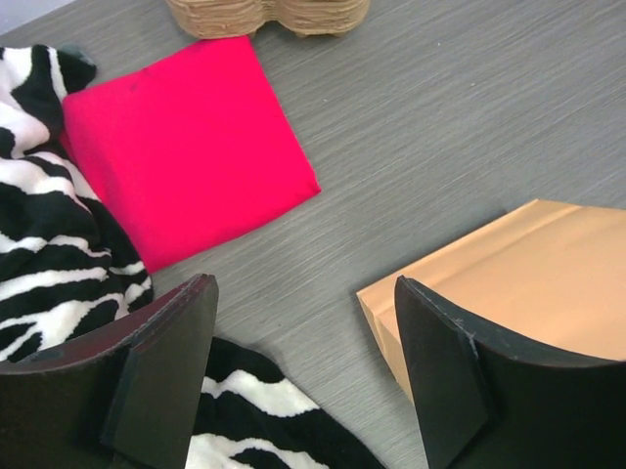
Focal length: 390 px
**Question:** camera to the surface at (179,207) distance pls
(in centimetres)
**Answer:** Around 40.5 cm.

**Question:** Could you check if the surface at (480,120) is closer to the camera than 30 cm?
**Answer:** No.

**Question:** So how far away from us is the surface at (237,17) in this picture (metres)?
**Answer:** Around 0.387 m.

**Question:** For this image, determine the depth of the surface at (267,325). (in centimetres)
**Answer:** Around 40.8 cm.

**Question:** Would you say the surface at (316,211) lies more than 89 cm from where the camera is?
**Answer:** No.

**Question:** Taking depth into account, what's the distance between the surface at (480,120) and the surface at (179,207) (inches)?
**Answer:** Around 13.9 in.

